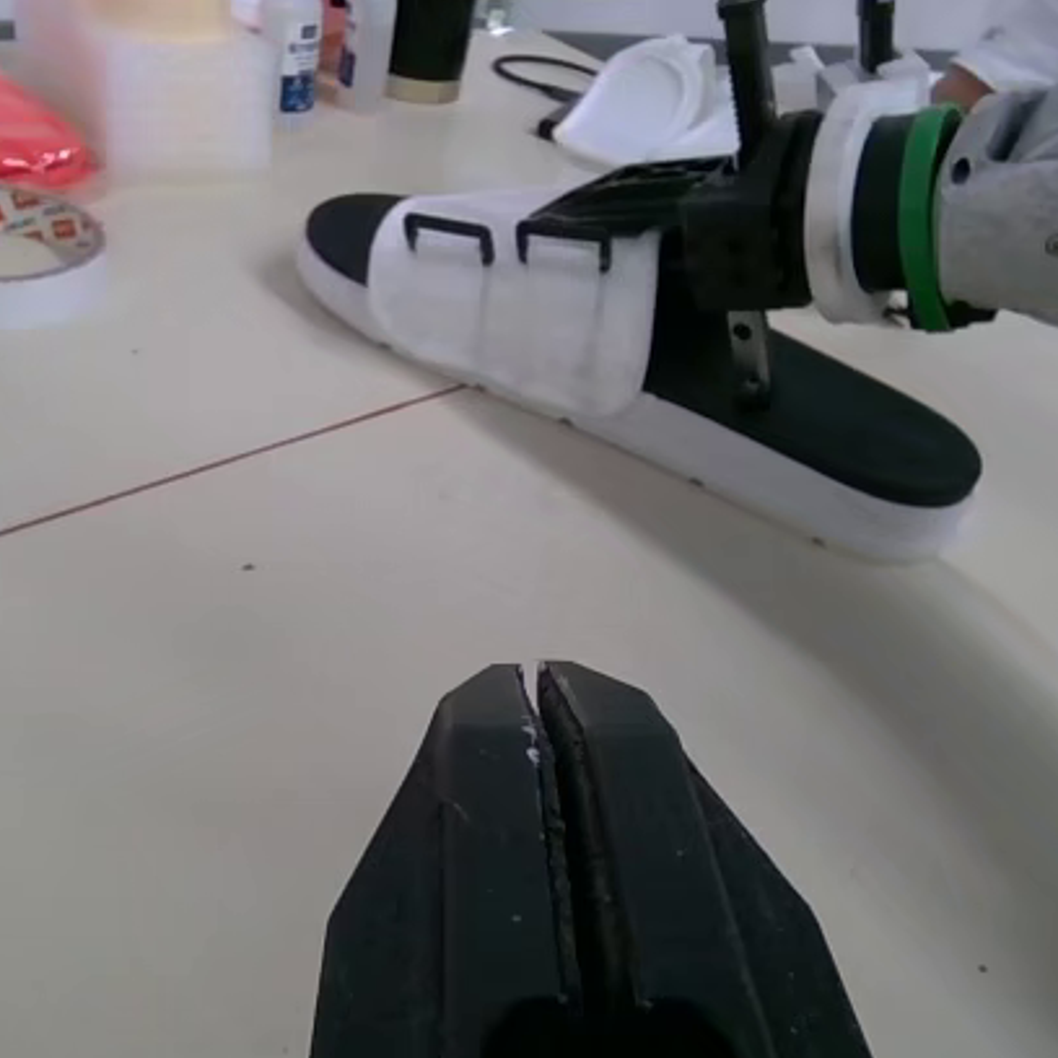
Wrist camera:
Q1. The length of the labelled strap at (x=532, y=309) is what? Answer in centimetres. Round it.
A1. Around 10 centimetres long.

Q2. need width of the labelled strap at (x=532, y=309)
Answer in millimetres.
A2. Looks like 67 millimetres.

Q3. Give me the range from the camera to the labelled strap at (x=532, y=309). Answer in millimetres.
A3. That's 341 millimetres.

